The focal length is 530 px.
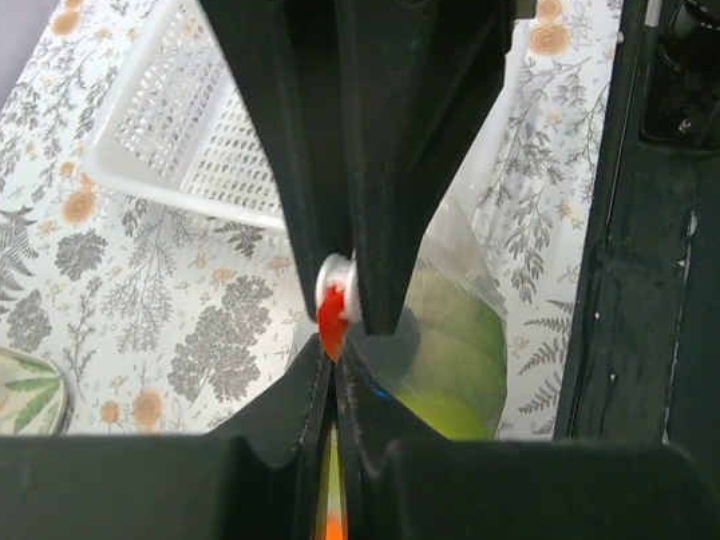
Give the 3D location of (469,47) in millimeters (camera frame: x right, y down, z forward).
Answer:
(24, -50, 119)

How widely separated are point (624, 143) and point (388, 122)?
461 millimetres

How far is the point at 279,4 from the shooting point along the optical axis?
96 mm

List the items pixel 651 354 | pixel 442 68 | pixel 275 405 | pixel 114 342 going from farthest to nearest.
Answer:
1. pixel 114 342
2. pixel 651 354
3. pixel 442 68
4. pixel 275 405

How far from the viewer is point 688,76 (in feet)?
1.603

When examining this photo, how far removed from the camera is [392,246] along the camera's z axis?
0.118 m

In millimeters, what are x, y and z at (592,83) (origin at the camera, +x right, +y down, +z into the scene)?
(223, -179, 516)

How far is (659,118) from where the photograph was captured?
487 mm

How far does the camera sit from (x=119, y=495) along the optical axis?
3.0 centimetres

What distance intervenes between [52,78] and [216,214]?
417mm

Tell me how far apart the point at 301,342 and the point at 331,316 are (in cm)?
35.8

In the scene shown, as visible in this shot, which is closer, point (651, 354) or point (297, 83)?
point (297, 83)

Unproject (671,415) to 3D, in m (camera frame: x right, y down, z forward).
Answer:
(0.236, 0.110, 0.402)

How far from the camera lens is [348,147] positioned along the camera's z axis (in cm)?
10.8

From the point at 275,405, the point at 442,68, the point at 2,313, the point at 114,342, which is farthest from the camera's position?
the point at 2,313

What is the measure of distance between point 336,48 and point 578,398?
38.7 centimetres

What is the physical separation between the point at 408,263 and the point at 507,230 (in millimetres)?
369

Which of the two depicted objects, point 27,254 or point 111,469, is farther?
point 27,254

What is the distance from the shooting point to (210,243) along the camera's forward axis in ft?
1.723

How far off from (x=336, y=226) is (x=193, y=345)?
0.406m

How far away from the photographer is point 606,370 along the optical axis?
1.383 ft

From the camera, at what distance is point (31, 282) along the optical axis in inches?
21.55

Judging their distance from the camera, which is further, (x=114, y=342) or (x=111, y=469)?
(x=114, y=342)
